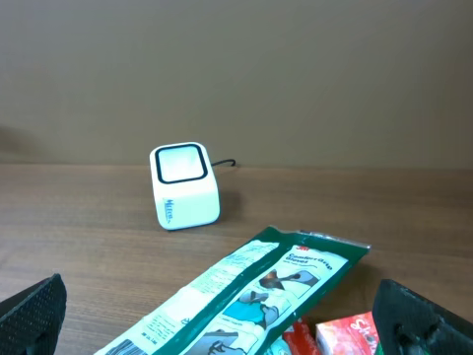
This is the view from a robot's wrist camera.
Operator: I'm trying to aim at the packet at pixel (228,315) — tell me the sideways and up/down shift. Give it in cm. Just the number. Use signs: + is right and up.
Robot: +0.6, -14.9
Operator: How deep is the packet at pixel (228,315) relative to the fingertips, in the gripper's pointing direction in cm? Just the number.
Robot: 12.7
